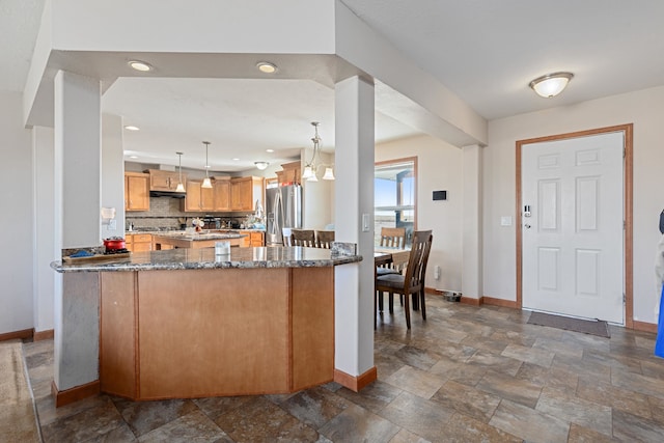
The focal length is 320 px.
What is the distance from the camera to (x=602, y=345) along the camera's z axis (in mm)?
2795

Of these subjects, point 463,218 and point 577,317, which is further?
point 463,218

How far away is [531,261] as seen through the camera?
12.5 ft

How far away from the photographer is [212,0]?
5.71 ft

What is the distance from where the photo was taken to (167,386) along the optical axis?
201 cm

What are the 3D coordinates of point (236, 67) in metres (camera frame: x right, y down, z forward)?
(-0.58, -0.92, 1.95)

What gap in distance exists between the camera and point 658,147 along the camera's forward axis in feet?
10.1

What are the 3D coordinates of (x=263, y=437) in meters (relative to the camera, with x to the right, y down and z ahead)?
(-0.35, 1.10, 1.65)

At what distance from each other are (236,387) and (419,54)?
2700 millimetres

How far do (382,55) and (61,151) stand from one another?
6.89ft

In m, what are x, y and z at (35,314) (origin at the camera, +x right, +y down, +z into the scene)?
(-2.84, 0.89, 3.11)

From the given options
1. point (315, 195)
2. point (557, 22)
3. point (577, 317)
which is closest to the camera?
point (557, 22)

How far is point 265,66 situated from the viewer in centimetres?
195

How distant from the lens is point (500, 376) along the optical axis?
2.27m

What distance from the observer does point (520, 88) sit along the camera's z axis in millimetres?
3131

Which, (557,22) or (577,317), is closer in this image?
(557,22)

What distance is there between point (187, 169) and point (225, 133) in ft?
11.9

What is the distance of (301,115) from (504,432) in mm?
3380

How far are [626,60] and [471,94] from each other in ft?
3.83

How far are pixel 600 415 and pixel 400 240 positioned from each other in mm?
2732

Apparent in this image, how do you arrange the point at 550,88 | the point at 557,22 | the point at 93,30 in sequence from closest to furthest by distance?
the point at 93,30 → the point at 557,22 → the point at 550,88

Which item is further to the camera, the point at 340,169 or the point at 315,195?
the point at 315,195

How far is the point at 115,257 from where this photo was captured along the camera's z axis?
6.77 ft
